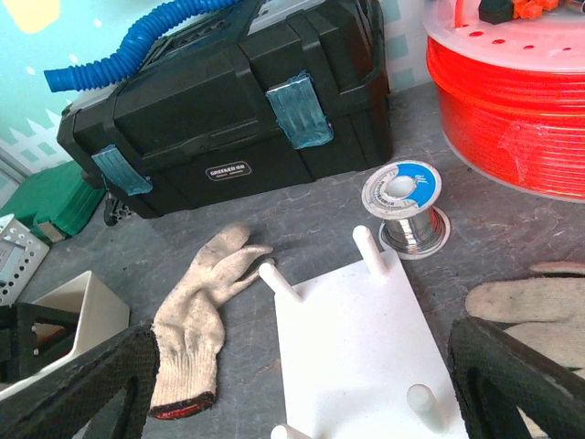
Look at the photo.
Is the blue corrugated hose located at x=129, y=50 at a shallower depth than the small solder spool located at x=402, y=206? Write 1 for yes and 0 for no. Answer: 0
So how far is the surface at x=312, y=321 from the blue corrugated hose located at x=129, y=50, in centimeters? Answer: 35.8
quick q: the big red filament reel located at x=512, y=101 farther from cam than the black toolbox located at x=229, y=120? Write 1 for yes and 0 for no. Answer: 0
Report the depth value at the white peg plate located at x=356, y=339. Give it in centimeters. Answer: 27.4
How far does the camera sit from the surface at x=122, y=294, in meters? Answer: 0.462
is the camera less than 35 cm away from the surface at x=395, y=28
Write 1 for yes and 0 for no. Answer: 0
